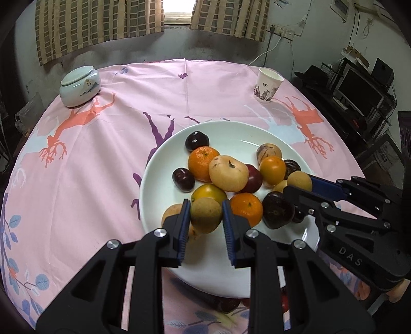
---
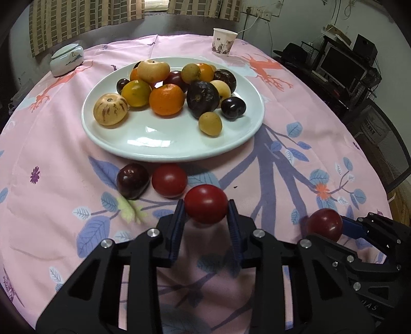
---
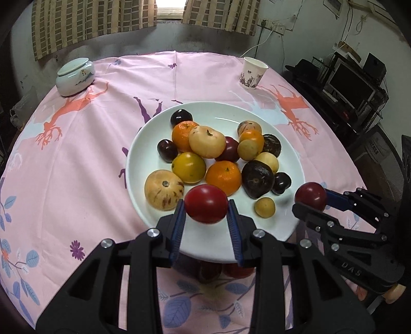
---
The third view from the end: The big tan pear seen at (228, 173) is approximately 4.7 cm in width.
